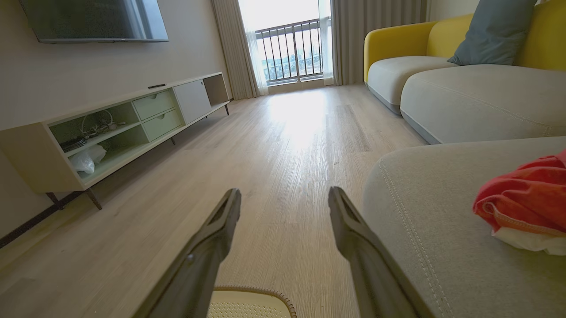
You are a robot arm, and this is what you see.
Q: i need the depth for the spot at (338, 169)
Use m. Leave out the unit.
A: 1.115
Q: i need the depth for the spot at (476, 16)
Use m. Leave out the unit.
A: 1.231
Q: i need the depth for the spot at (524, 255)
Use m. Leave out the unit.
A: 0.205
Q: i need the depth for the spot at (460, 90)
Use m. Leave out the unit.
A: 0.839
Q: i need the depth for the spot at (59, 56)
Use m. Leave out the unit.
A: 1.295
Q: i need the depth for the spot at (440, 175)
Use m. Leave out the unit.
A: 0.358
